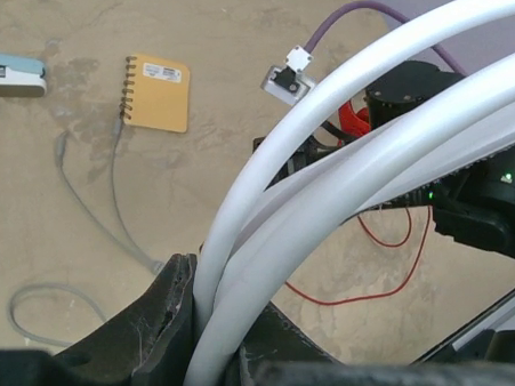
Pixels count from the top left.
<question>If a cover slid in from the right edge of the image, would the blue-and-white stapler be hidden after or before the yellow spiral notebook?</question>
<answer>after</answer>
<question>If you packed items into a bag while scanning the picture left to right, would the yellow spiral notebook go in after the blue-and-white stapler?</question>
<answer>yes</answer>
